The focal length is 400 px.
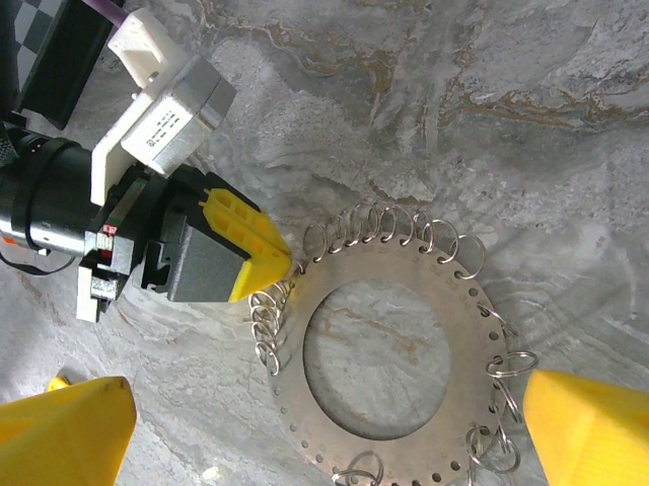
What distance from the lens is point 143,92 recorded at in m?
0.154

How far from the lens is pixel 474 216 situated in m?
0.206

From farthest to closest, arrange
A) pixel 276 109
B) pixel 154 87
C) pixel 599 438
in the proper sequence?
1. pixel 276 109
2. pixel 154 87
3. pixel 599 438

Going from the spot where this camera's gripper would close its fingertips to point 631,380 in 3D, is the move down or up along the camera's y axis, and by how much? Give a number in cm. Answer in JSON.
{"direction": "down", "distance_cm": 2.2}

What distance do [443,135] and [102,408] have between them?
202 millimetres

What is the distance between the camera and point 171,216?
193 millimetres

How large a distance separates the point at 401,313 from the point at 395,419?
56 millimetres

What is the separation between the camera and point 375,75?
9.72 inches

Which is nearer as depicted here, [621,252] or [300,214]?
[621,252]

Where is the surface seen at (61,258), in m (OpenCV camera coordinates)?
(-0.257, 0.015, 0.381)

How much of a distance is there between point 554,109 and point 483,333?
11.7 cm

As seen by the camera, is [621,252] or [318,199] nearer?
[621,252]

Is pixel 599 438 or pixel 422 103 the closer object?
pixel 599 438

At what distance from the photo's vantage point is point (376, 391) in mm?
216

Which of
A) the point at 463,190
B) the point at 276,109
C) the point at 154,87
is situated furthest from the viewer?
the point at 276,109

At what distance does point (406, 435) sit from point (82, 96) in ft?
1.451

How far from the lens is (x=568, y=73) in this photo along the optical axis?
195 millimetres

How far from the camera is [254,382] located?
25.4 cm

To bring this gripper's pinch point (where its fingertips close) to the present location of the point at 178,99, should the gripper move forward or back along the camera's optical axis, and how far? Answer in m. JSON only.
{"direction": "forward", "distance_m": 0.055}

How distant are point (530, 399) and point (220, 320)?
0.722 ft

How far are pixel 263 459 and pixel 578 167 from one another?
23.8 cm

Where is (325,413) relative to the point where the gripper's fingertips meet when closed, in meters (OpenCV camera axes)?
(-0.002, 0.063, 0.134)

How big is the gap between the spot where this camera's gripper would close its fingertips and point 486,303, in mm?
129

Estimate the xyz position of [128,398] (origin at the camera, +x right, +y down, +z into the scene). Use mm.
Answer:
(-47, 37, 93)

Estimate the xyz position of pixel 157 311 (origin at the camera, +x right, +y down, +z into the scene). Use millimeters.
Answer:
(-131, 53, 306)

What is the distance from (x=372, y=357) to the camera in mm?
220

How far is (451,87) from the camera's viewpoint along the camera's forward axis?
22.2 centimetres
